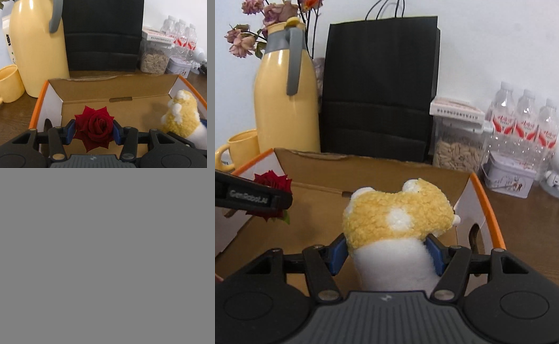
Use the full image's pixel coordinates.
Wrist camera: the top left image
[request] how far away is the cardboard box near (126,85) from the point at (25,5)
(Unit: millimetres) Leave out the unit.
[reply] 286
[request] Tell me the distance between the camera and the cardboard box near (126,85). (Unit: millimetres) Leave out the unit.
[reply] 265
[request] How long would a straight line from the point at (78,119) to the point at (87,5) be in millimetres? Leave out the unit.
[reply] 320
[request] Depth reading at the point at (130,132) in millimetres? Leave out the unit.
[reply] 94
[request] How much distance separates the camera from the point at (25,5) in millimetres? Leave out the unit.
[reply] 162
